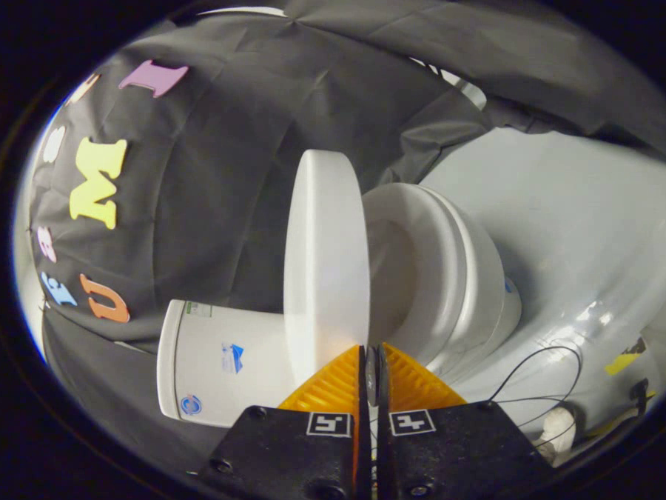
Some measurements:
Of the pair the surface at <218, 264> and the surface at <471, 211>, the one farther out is the surface at <218, 264>.
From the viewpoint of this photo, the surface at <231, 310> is 553 mm away.
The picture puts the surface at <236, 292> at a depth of 1103 mm.
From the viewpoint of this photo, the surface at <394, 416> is 63 mm away.
